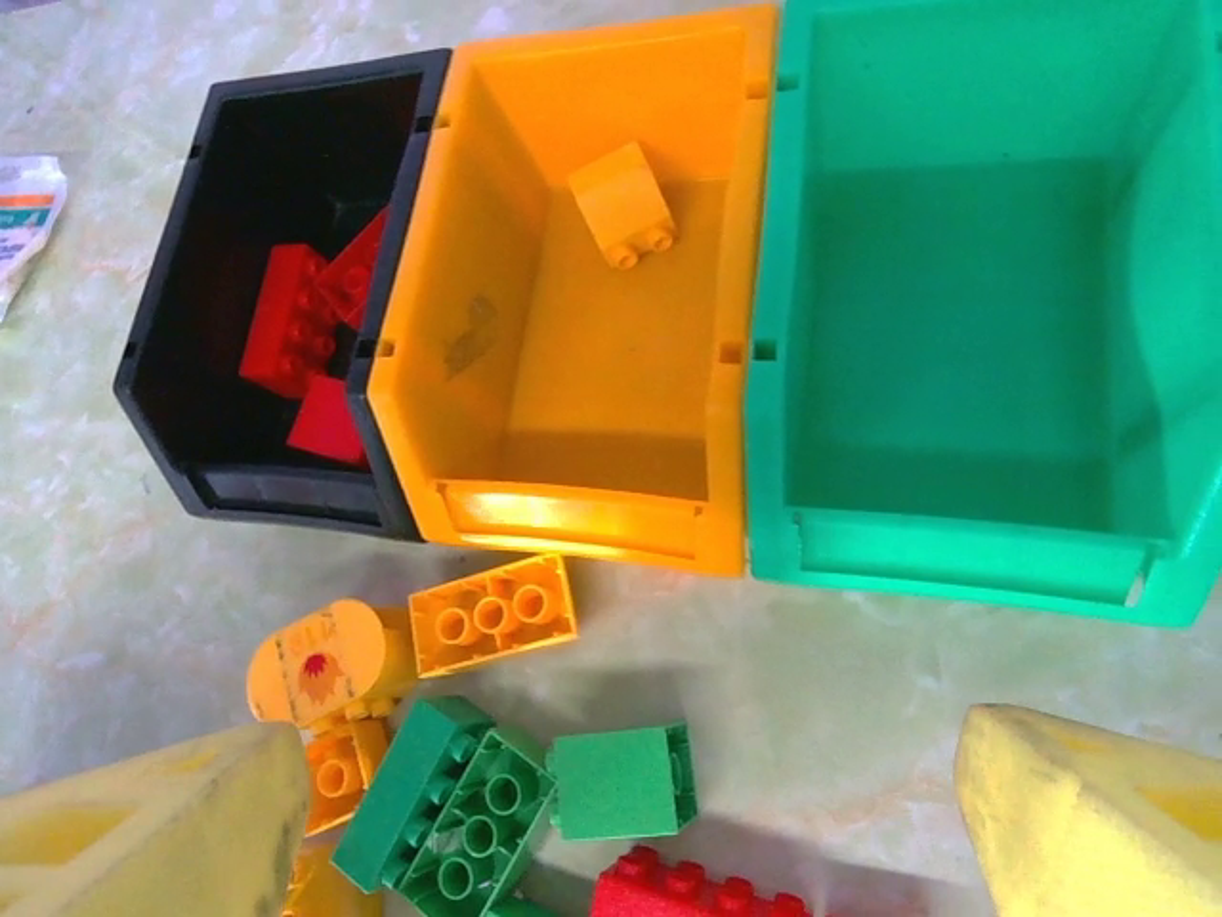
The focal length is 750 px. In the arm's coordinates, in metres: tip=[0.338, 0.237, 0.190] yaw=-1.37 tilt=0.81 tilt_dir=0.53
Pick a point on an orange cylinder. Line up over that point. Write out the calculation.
Orange cylinder: at (316, 660)
Spot straight below the gripper: (797, 722)
Gap right in the image ≈ -0.172 m
Gap up in the image ≈ 0.025 m
Image right, in the arm's axes = (cos(yaw), sin(yaw)) = (cos(-1.37), sin(-1.37)) = (0.199, -0.980)
Image up, in the arm's axes = (-sin(yaw), cos(yaw)) = (0.980, 0.199)
Move = gap right × image right + gap up × image up = -0.172 × (0.199, -0.980) + 0.025 × (0.980, 0.199) = (-0.010, 0.174) m
Goal = tip + move = (0.338, 0.237) + (-0.010, 0.174) = (0.328, 0.411) m
Distance to move = √((-0.010)² + 0.174²) = 0.174 m
Lined up before moving (within 0.02 m)? 0.174 ≥ 0.02, so no
